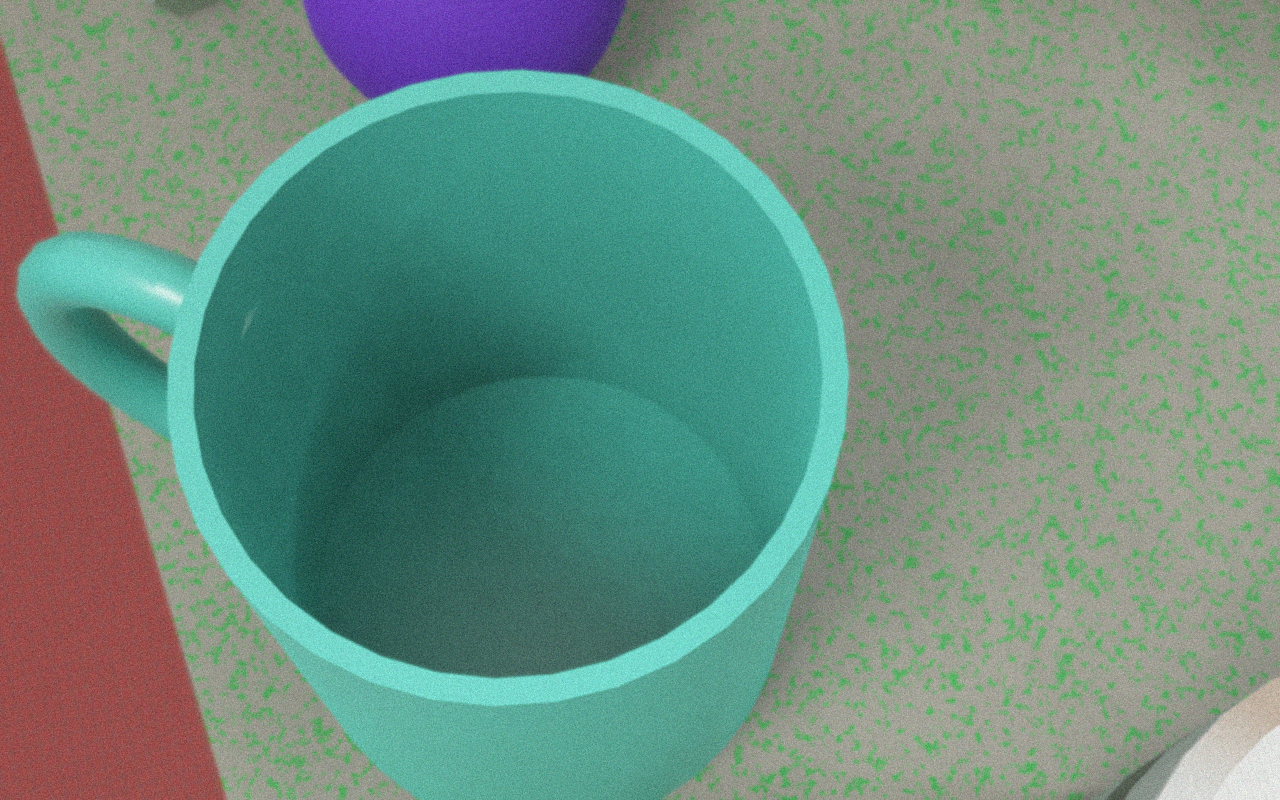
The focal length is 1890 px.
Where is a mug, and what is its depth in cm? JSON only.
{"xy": [493, 423], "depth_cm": 31.9}
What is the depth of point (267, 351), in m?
0.249
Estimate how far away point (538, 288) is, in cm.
28.7
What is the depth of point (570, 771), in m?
0.248
